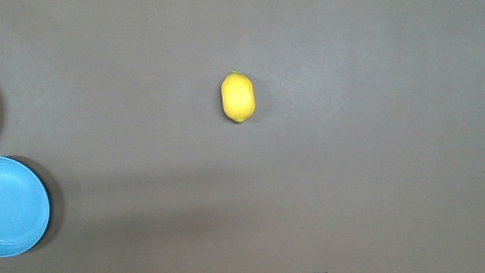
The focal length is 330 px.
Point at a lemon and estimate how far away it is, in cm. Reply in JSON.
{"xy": [237, 87], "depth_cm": 56.1}
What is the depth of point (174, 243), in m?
0.66
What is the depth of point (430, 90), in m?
0.61
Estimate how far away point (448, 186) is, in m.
0.63
